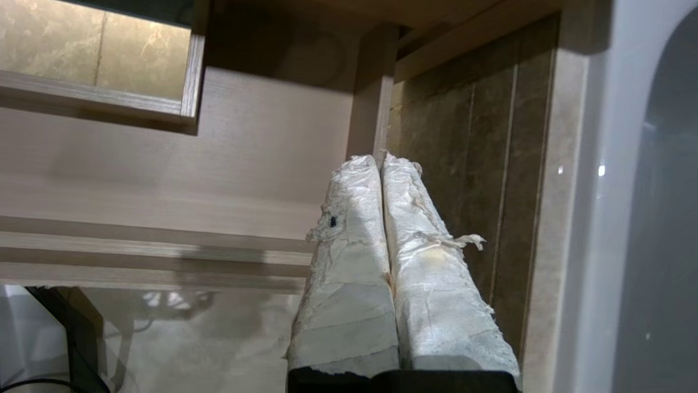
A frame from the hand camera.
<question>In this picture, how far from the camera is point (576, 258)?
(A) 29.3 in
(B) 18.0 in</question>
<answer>B</answer>
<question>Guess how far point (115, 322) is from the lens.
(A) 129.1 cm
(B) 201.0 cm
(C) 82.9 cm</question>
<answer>C</answer>
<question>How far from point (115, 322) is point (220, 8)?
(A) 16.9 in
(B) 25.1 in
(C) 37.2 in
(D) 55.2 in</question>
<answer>B</answer>
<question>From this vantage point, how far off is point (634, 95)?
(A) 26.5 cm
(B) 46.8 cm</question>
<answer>B</answer>
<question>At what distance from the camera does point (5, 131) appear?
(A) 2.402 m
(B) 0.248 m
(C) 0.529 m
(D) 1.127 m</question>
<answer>C</answer>
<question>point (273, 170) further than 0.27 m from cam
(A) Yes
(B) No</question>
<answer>A</answer>
